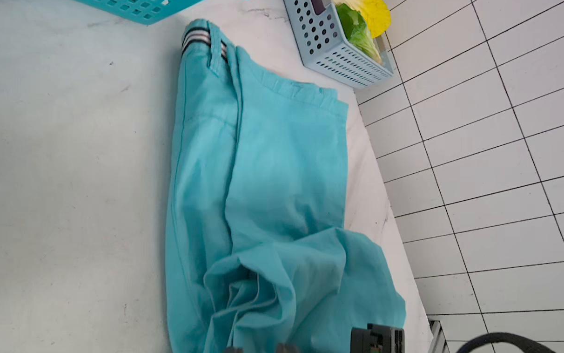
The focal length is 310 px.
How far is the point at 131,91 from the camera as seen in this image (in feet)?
0.825

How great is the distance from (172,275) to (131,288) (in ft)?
0.100

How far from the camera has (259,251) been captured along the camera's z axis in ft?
0.784

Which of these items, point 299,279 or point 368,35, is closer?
point 299,279

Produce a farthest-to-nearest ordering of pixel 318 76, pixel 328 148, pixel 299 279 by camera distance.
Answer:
pixel 318 76
pixel 328 148
pixel 299 279

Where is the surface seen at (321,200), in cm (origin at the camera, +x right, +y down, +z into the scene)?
(4.8, 2.9, 40.5)

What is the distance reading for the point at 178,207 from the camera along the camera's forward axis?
242 mm

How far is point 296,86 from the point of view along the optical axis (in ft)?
1.378

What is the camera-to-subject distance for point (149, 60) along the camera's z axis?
0.911ft

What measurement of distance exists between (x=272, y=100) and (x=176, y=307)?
0.792ft

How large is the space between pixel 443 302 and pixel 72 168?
78.1 centimetres

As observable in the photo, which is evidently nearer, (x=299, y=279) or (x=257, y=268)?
(x=257, y=268)

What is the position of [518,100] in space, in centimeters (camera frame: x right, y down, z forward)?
(44.0, -13.5, 64.8)

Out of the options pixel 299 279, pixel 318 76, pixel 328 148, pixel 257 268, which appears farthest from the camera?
pixel 318 76

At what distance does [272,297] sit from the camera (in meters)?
0.229

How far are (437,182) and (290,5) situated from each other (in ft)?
1.532

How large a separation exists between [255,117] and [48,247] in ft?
0.737

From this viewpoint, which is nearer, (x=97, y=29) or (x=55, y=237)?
(x=55, y=237)

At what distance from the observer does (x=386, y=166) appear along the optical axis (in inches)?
30.60

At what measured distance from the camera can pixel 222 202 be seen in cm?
27.7

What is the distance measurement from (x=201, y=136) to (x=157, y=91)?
60mm

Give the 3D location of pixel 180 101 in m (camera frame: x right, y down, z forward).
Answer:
(-0.091, -0.063, 0.272)

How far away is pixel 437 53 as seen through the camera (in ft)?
2.324
